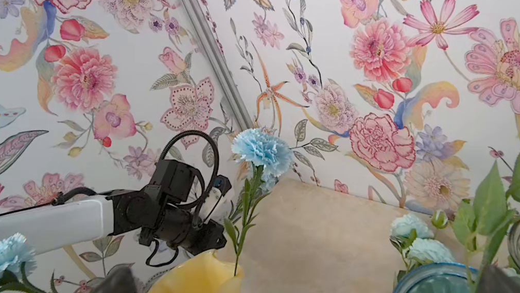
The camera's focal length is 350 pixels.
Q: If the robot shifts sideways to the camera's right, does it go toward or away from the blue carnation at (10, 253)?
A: Away from.
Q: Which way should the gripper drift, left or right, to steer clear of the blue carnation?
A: Right.
